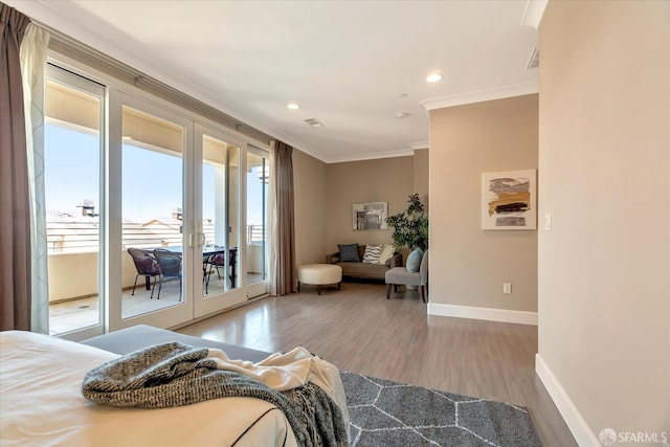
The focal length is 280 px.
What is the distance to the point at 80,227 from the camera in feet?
8.17

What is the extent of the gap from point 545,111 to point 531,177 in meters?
1.49

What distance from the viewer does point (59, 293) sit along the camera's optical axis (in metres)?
2.34

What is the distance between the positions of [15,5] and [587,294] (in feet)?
13.2

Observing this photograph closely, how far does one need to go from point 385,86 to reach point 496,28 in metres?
1.20

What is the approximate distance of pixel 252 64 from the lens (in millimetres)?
2857

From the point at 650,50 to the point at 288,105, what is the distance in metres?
3.44

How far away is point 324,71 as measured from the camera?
2.98 meters

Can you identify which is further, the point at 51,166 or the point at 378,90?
the point at 378,90

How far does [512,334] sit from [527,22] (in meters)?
2.91

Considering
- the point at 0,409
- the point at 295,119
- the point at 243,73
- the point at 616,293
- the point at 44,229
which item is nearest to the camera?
the point at 0,409

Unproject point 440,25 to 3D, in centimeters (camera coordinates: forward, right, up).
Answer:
(229, 85, 160)

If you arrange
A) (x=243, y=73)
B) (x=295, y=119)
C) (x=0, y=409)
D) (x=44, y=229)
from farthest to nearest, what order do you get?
(x=295, y=119) → (x=243, y=73) → (x=44, y=229) → (x=0, y=409)

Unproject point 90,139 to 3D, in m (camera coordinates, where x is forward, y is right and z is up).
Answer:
(2.54, -2.19, 0.75)

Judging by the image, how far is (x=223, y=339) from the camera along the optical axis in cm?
292

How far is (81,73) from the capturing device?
2408 mm

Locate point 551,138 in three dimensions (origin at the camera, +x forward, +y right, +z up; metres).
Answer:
(1.96, 1.49, 0.59)

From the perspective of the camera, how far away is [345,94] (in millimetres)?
3492

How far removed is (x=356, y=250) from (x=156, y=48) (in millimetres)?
4747

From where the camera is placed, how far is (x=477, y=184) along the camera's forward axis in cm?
356

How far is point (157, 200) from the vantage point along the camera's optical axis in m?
3.10

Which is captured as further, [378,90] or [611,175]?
[378,90]

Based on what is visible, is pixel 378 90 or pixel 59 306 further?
pixel 378 90
